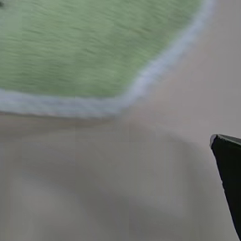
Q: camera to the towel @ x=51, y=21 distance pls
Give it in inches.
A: 6.0 in
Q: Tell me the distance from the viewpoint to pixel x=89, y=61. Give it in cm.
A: 14.6 cm
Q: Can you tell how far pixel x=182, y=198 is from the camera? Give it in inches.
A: 4.7 in
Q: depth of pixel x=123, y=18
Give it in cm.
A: 15.3 cm
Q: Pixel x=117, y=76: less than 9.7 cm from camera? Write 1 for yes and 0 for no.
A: 0
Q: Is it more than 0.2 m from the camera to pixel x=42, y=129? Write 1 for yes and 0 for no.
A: 0
